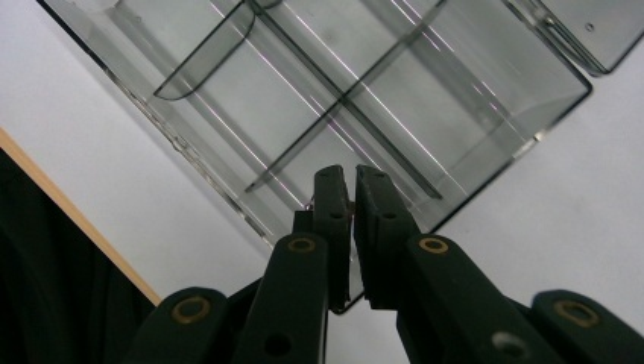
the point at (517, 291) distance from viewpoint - 0.165 metres
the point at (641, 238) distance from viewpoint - 0.159 metres
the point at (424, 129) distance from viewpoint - 0.161 metres
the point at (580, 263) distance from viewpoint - 0.162 metres
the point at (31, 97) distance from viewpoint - 0.173 metres
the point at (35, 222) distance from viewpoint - 0.210 metres
